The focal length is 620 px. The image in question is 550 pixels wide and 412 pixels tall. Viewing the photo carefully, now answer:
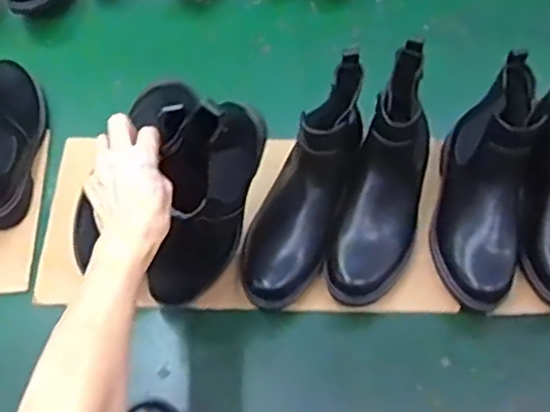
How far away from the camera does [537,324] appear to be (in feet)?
2.46

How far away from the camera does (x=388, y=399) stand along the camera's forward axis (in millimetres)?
712

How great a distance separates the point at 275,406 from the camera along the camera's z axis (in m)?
0.70

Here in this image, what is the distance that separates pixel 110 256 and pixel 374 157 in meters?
0.35

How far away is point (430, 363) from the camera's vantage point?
2.396ft

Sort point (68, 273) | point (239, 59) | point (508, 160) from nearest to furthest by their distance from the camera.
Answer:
point (508, 160), point (68, 273), point (239, 59)

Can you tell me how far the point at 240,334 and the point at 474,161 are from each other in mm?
338

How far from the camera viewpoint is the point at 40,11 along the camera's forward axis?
1.02 m

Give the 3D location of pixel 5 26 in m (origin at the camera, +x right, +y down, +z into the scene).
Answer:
(-0.445, -0.295, 1.015)

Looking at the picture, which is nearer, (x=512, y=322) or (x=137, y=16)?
(x=512, y=322)

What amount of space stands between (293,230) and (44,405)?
1.320 ft

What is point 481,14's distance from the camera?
3.361 feet

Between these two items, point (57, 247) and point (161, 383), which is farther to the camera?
point (57, 247)

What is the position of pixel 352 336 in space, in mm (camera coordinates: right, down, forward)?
(91, 156, 748)

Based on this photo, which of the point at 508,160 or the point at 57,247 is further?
the point at 57,247

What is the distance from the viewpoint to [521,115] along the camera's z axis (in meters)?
0.72

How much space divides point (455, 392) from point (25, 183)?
0.60m

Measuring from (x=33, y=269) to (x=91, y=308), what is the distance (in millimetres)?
391

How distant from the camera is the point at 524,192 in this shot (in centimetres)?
71.7

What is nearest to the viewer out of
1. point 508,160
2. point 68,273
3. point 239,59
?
point 508,160

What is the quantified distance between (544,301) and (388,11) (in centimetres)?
52.4

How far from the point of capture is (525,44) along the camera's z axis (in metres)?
1.02

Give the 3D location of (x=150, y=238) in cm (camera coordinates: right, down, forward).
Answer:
(-10.6, 2.7, 52.6)
